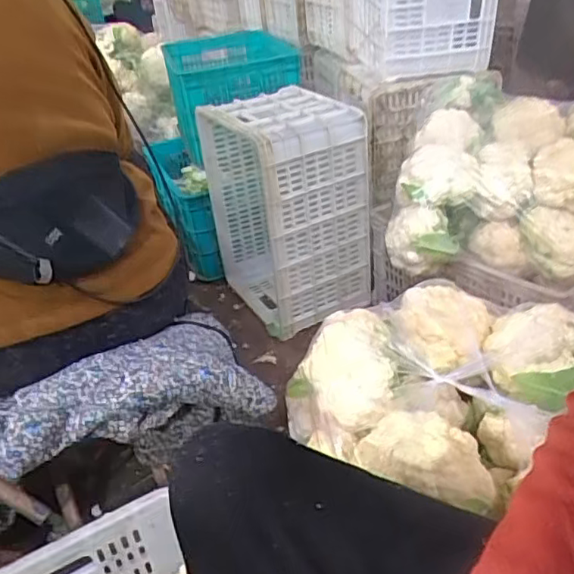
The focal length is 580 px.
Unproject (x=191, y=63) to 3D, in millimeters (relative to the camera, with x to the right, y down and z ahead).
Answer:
(-348, -820, 2140)

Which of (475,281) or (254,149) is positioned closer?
(475,281)

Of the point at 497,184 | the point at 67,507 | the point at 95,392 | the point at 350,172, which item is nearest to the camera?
the point at 95,392

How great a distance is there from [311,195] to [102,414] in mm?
695

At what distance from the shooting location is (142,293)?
826mm

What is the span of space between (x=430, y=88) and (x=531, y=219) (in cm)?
40.8

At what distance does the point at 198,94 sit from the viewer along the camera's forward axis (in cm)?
165.5

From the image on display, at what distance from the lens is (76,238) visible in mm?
731

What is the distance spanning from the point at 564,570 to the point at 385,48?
1.23 m

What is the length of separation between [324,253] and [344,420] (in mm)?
632

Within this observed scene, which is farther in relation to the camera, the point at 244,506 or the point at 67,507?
the point at 67,507

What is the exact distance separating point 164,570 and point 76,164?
553mm

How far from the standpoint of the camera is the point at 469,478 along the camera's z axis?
64.1cm

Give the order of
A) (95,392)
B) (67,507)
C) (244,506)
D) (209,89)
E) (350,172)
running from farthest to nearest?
(209,89) > (350,172) > (67,507) > (95,392) > (244,506)

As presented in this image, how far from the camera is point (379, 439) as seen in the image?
686 millimetres

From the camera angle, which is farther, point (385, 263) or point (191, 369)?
point (385, 263)

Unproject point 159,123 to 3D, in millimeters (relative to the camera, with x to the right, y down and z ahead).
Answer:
(-507, -652, 2320)

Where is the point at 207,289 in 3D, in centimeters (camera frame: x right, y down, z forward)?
(-22.9, 0.8, 167.5)

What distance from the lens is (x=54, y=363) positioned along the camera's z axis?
0.79 meters

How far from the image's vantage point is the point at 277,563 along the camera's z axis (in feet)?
1.49

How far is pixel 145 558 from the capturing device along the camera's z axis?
0.78m

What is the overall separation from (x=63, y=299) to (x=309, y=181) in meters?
0.63

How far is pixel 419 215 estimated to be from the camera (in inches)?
43.77
